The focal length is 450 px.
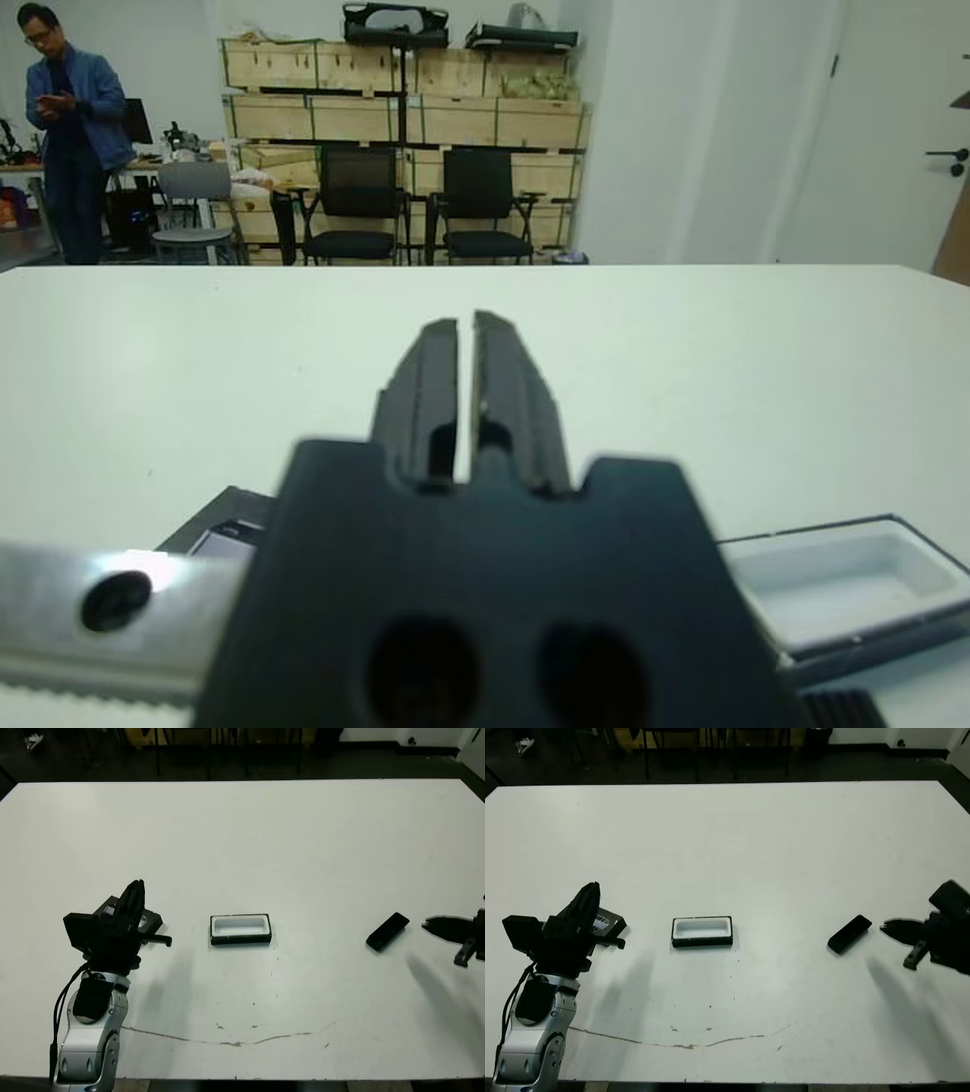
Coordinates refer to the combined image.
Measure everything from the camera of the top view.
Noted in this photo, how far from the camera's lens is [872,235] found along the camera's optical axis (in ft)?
6.773

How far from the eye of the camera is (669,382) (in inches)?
13.94

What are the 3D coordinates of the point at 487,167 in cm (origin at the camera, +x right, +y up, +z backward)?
(13.4, 105.3, -235.9)

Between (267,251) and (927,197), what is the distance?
3157mm

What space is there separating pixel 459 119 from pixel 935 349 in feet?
8.398

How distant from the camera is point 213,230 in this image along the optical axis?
2.248 meters

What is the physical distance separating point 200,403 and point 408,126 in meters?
2.655

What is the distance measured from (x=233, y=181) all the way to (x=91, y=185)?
0.656 metres

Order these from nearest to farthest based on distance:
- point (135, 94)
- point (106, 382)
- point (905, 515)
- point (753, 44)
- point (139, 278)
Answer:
point (905, 515) < point (106, 382) < point (139, 278) < point (753, 44) < point (135, 94)

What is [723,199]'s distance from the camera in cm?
253.2

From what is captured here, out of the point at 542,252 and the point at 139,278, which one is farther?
the point at 542,252

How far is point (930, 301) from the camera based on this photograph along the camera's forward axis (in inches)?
21.95

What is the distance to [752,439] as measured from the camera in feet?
0.955

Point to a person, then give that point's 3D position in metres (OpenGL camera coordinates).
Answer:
(70, 136), at (-1.824, 1.072, -2.030)

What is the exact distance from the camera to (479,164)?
2.346 m

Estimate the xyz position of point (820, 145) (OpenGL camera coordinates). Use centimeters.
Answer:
(187.9, 116.4, -230.1)

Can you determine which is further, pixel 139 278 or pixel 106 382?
pixel 139 278

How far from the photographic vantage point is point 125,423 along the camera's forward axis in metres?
0.284
